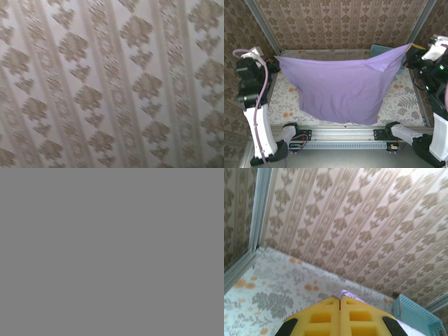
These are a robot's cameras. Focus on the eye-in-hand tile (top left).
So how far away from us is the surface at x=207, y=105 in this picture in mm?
751

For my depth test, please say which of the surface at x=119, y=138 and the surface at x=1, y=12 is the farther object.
surface at x=119, y=138

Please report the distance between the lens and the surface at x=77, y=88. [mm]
723

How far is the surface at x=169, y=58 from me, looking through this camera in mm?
696

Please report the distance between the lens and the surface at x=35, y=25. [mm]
650

